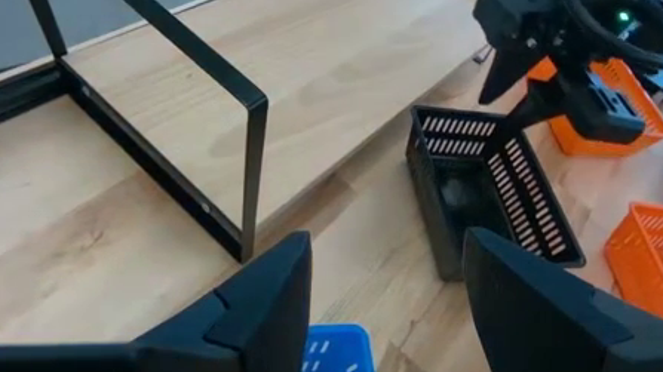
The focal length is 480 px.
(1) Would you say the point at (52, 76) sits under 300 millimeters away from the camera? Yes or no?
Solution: No.
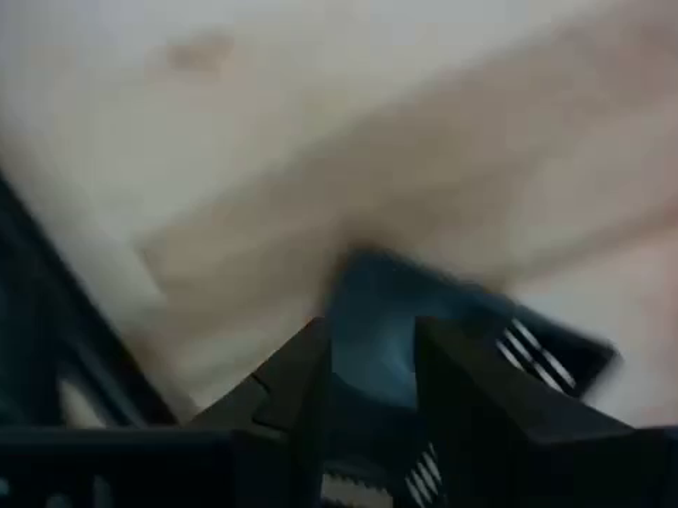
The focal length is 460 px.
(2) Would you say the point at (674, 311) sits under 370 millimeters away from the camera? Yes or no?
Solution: Yes.
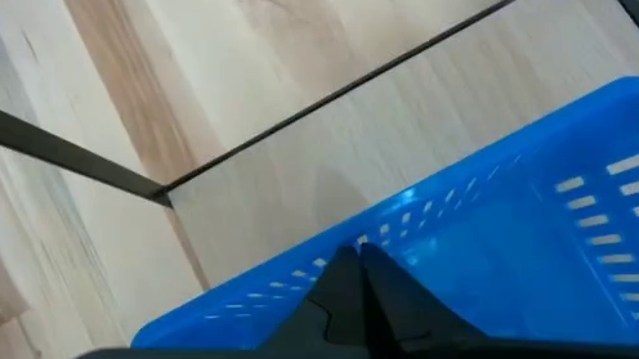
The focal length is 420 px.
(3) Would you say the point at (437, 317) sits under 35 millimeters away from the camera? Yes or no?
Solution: No.
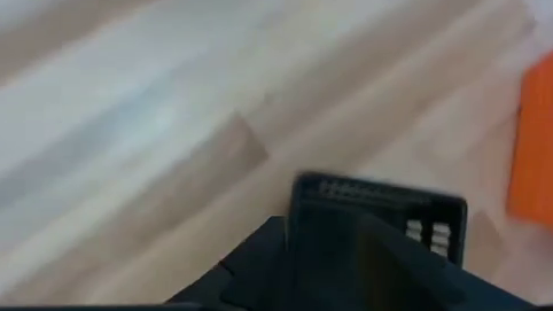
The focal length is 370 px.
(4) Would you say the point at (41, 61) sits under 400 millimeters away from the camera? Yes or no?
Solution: Yes.
